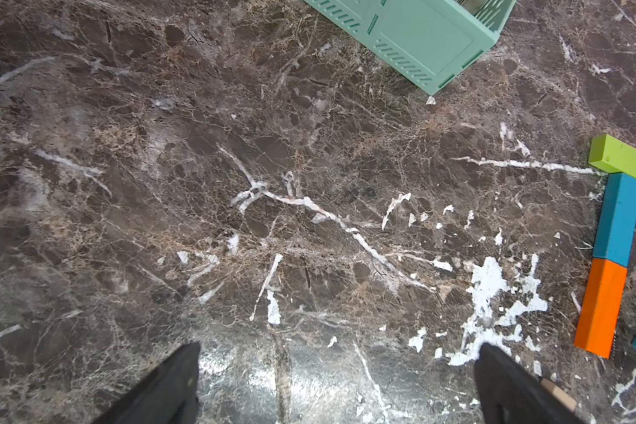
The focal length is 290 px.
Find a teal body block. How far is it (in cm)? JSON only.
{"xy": [623, 190], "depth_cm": 30.6}
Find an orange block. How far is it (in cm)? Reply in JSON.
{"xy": [606, 278], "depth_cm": 29.4}
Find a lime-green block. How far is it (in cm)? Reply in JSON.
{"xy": [612, 156], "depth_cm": 30.7}
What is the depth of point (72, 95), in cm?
22.8
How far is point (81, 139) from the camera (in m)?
0.226
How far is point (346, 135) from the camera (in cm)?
26.8
